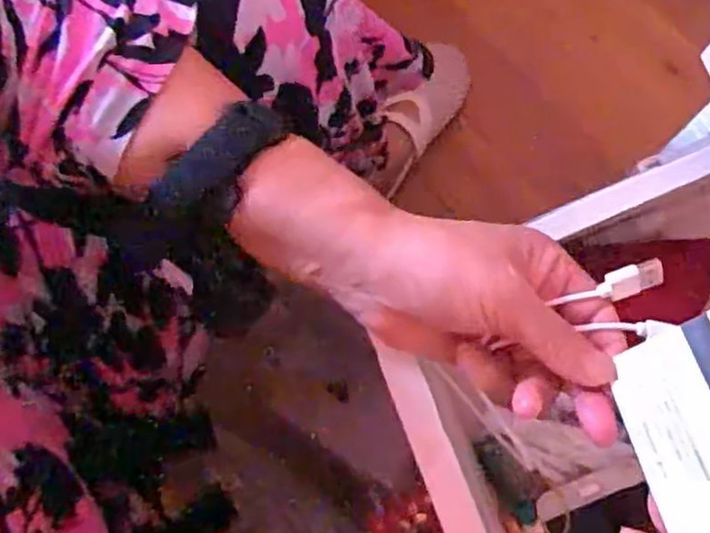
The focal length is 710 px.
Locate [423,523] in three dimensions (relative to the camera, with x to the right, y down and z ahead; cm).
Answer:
(6.8, 22.8, 67.8)

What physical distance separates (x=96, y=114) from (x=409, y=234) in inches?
5.71

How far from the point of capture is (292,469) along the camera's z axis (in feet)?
2.26

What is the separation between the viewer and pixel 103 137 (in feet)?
1.08

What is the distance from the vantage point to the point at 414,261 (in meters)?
0.30

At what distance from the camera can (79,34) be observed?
325mm

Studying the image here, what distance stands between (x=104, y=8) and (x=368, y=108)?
0.938ft

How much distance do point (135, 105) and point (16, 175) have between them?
0.246 feet

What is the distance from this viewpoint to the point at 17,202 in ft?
1.36

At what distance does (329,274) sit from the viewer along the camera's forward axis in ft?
1.05

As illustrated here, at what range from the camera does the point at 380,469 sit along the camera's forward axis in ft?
2.29

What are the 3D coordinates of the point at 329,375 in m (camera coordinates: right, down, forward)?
(-0.018, 0.099, 0.711)

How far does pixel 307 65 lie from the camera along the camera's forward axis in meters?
0.42

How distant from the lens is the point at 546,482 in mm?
450

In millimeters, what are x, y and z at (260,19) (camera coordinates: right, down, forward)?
(-49, -134, 384)

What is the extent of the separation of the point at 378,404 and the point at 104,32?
475 mm
